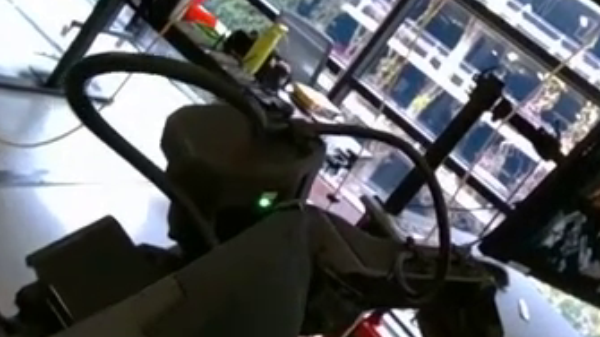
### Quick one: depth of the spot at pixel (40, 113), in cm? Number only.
301.8

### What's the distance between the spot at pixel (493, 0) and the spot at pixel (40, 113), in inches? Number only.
99.3

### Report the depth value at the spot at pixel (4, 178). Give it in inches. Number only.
97.2

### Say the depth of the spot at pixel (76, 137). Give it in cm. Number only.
302.8

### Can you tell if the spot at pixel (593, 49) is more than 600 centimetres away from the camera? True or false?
false

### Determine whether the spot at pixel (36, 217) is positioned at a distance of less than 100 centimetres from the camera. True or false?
false

